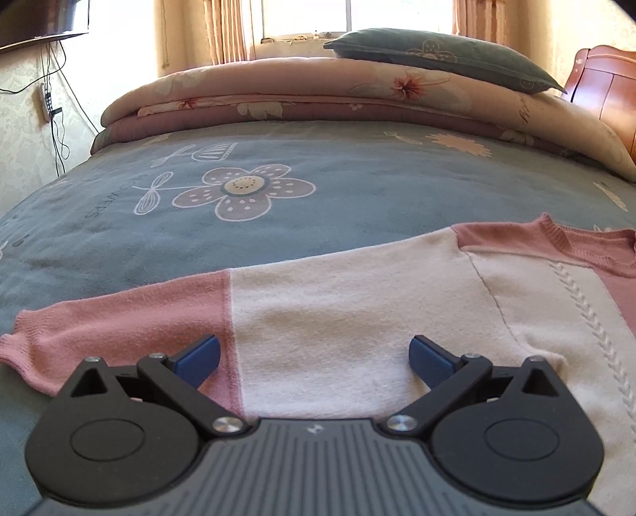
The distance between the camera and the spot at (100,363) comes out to 79 mm.
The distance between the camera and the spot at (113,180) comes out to 429 mm.
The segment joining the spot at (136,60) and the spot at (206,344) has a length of 2184 mm.
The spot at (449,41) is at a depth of 587 mm.
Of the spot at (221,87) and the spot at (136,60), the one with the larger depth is the spot at (136,60).
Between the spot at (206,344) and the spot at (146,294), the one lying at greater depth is the spot at (146,294).
